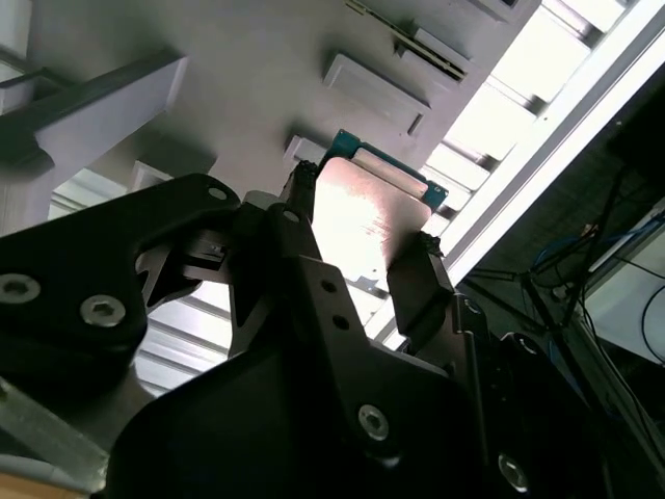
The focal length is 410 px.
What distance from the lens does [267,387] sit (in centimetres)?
6.9

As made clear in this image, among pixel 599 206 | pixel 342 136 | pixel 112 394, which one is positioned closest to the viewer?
pixel 112 394

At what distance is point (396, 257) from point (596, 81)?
0.543ft

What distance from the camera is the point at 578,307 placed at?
41.01 inches

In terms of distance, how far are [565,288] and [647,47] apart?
1.242 m

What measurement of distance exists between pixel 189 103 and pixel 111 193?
0.089 m

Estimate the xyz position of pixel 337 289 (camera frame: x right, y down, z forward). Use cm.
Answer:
(0.1, 0.9, 8.7)

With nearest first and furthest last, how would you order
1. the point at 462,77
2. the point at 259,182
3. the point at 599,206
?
the point at 462,77
the point at 259,182
the point at 599,206

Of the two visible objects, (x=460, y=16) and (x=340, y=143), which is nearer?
(x=340, y=143)

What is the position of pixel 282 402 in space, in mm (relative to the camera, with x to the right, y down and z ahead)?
(-8, 26, 68)

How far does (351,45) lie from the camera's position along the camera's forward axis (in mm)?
208

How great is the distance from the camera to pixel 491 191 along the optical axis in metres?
0.259

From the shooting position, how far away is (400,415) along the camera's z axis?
0.068m

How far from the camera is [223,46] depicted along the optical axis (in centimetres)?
21.1

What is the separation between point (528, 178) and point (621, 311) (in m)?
1.251

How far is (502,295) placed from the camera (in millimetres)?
1303

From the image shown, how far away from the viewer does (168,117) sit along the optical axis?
23.3 centimetres

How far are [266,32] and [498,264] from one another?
4.123 ft

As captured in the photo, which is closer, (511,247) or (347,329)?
(347,329)

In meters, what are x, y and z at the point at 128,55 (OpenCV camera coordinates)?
(-0.107, -0.101, 0.216)

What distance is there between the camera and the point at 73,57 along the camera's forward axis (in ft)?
0.714

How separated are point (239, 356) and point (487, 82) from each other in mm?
210

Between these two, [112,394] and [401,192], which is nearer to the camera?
[112,394]
